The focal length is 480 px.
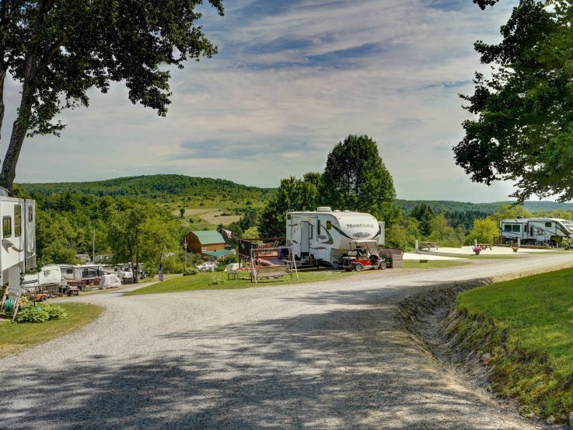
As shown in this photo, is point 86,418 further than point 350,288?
No

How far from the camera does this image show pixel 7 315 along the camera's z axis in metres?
14.0

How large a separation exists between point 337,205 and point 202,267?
34.8 m

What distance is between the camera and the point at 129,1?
18.1 m

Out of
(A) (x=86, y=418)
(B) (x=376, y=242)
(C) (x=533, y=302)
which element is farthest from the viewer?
(B) (x=376, y=242)

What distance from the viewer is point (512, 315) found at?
10436 millimetres

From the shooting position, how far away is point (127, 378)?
7972 mm

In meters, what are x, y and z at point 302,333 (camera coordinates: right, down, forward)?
(0.38, 2.73, 10.94)

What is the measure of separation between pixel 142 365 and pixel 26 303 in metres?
8.16

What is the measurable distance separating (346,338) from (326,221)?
16.0 meters

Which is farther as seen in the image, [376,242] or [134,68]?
[376,242]

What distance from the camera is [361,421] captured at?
5992mm

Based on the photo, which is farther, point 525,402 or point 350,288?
point 350,288

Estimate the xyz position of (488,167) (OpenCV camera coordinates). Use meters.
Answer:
(8.04, -1.88, 18.59)

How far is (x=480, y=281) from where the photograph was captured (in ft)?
69.5

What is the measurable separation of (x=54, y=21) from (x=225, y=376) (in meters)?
15.0

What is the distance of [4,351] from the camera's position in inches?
393

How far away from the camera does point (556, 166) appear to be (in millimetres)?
11866

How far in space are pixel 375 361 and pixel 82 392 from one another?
487 centimetres

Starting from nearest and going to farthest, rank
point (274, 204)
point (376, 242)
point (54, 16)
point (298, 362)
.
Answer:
point (298, 362)
point (54, 16)
point (376, 242)
point (274, 204)

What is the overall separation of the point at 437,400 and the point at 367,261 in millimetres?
19505

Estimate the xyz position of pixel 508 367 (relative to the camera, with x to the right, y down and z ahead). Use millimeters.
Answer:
(3781, 2592, 7937)

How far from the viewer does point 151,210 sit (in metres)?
50.3
